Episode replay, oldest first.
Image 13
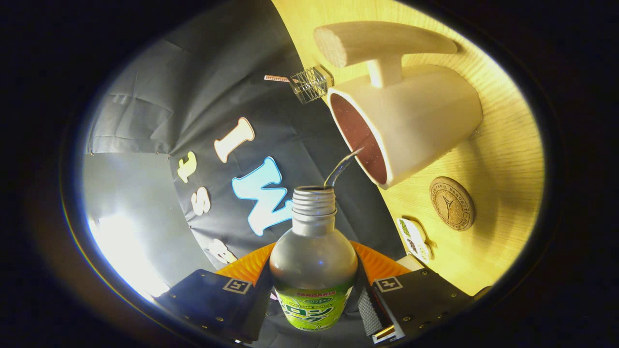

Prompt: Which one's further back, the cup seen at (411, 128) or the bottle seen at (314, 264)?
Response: The bottle.

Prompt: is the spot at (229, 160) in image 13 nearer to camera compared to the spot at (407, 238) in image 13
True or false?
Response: False.

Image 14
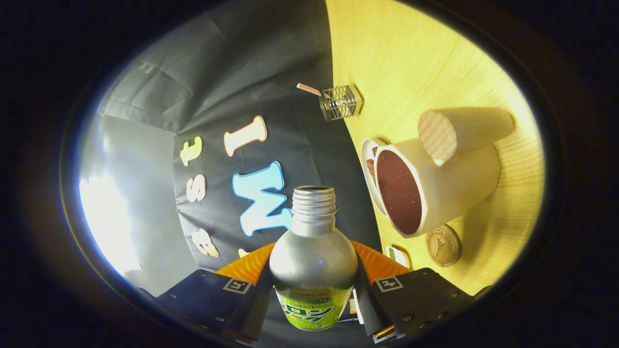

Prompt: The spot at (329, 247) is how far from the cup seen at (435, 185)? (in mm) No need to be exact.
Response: 77 millimetres.

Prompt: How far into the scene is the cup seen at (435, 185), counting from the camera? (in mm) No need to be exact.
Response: 63 millimetres.

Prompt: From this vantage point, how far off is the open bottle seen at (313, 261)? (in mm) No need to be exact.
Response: 87 millimetres.

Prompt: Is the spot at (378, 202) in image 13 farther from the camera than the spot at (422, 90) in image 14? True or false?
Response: True.

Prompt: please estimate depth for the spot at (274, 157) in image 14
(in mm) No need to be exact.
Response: 711 millimetres.

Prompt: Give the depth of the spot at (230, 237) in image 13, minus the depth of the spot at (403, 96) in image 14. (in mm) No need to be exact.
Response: 599 millimetres.

